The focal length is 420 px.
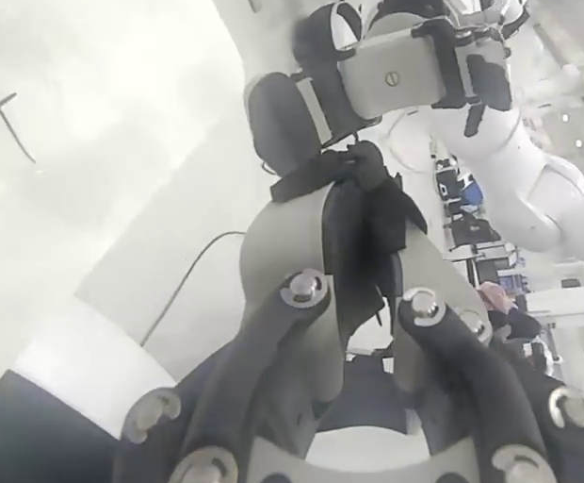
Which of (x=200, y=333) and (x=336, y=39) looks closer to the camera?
(x=200, y=333)

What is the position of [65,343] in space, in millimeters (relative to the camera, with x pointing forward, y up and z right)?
(702, -137, -309)

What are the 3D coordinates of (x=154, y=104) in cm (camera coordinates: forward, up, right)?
(44.2, 14.1, -13.0)

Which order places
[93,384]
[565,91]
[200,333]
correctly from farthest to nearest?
[565,91] → [200,333] → [93,384]

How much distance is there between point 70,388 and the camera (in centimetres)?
68.6

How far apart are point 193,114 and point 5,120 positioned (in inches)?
7.78

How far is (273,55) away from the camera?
2.031 meters

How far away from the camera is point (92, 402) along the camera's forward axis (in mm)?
710

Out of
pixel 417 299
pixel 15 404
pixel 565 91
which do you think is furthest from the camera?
pixel 565 91

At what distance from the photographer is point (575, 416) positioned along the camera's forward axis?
6.7 cm

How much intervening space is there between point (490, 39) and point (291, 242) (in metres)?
0.148

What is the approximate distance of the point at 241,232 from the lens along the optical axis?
1.653 metres

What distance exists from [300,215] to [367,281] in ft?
0.094

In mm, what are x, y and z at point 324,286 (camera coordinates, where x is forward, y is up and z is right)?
(96, -9, 8)

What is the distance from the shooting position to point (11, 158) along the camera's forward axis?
0.323 m

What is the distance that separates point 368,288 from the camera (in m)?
0.125

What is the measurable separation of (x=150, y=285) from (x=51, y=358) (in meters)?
0.609

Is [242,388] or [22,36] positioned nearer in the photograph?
[242,388]

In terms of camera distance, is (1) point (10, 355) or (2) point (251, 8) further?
(2) point (251, 8)

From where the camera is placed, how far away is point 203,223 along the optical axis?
1493mm

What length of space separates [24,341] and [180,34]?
339mm

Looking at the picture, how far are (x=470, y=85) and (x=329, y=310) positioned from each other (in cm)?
15.7

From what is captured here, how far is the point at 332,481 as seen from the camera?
0.064 metres
